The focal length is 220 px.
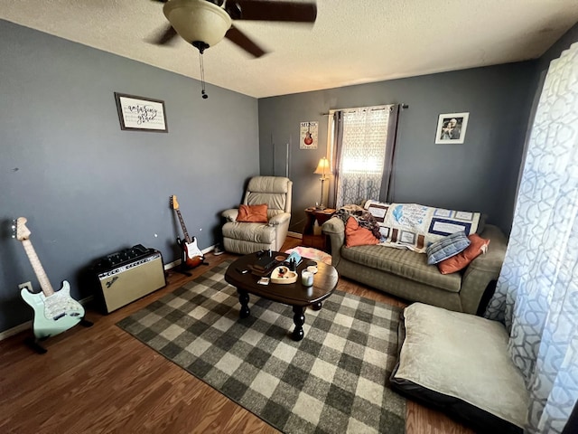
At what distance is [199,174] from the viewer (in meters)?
3.12

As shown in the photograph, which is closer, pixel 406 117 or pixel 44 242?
pixel 44 242

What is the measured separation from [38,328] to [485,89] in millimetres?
4595

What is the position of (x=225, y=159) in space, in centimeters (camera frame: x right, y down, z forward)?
(-99, -89, 348)

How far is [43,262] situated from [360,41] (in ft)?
10.7

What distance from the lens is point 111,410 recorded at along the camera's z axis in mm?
1289

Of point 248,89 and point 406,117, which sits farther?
point 248,89

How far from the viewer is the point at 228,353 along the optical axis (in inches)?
65.3

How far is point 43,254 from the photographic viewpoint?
1915 millimetres

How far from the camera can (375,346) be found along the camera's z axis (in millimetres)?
1716

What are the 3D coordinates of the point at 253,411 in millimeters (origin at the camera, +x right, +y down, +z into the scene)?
(-204, 1111, 1280)

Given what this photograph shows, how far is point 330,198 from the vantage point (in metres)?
3.58

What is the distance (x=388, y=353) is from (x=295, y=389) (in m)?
0.74

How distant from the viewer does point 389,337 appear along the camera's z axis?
5.91 feet

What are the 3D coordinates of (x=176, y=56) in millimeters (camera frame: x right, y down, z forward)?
(-1108, -1580, 2211)

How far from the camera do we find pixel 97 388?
1418 millimetres

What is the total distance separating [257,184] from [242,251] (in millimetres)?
1171

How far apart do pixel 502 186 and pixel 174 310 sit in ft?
12.0

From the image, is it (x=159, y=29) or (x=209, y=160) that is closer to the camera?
(x=159, y=29)

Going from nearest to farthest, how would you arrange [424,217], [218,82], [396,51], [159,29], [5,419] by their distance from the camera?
1. [5,419]
2. [159,29]
3. [396,51]
4. [424,217]
5. [218,82]

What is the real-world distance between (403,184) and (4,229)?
13.0 feet

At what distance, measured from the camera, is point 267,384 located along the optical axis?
1.43 m

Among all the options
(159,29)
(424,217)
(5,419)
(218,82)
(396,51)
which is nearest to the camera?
(5,419)
